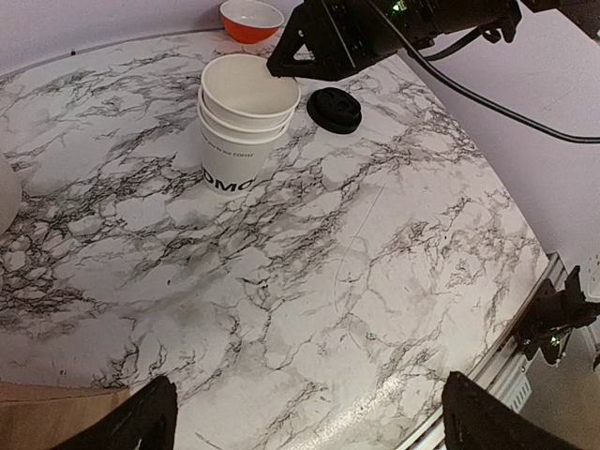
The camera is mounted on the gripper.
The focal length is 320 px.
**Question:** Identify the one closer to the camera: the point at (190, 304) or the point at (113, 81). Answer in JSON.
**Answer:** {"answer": "point at (190, 304)"}

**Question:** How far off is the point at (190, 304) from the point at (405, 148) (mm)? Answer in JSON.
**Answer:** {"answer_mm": 417}

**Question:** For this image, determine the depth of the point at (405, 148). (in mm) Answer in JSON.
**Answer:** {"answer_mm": 512}

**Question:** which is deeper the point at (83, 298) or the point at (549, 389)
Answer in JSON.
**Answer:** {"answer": "point at (549, 389)"}

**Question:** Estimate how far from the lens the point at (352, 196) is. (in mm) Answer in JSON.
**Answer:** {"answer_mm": 420}

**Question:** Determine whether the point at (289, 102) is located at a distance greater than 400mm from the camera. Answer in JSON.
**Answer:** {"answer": false}

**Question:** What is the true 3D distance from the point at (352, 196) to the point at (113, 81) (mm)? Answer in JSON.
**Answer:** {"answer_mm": 391}

